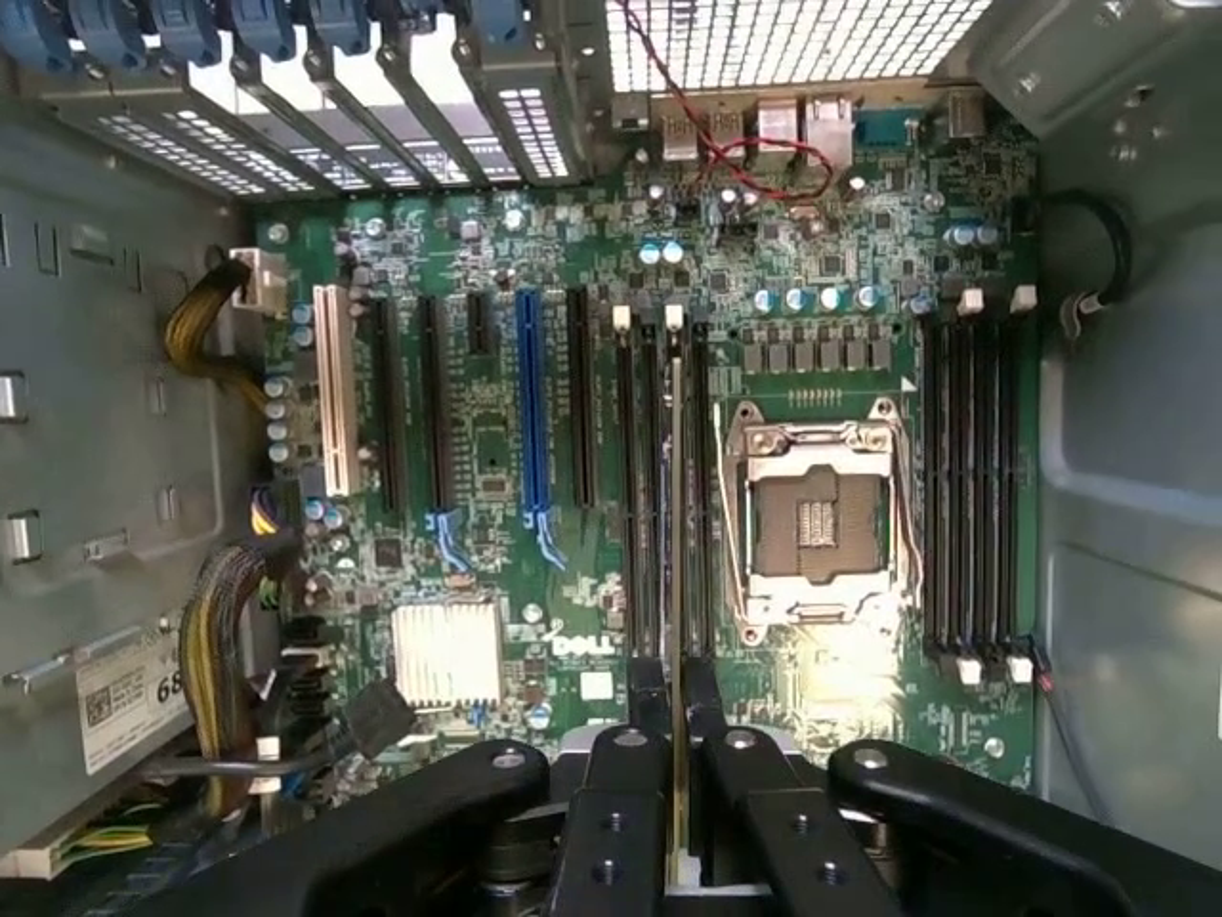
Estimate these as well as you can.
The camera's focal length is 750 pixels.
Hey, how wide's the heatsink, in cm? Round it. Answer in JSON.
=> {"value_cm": 5}
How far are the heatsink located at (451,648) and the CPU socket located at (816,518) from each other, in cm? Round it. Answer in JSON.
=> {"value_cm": 16}
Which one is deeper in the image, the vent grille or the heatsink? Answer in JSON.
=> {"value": "heatsink"}
